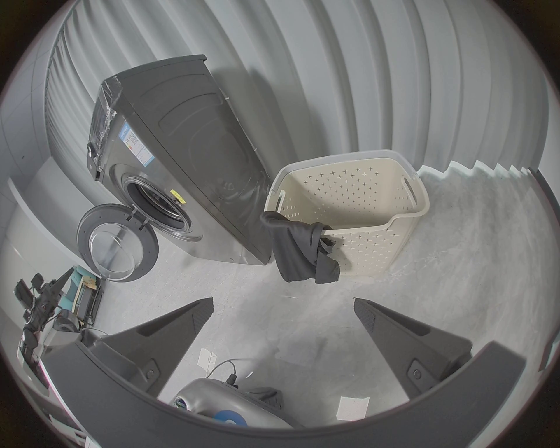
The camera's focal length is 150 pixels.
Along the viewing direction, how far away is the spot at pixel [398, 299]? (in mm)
407 mm
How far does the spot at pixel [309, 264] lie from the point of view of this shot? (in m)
0.401 m
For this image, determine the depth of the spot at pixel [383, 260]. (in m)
0.396 m
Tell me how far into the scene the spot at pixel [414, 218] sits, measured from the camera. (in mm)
231 mm
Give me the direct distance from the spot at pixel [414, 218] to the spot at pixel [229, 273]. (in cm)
79.5 cm
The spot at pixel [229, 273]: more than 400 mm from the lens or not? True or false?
true
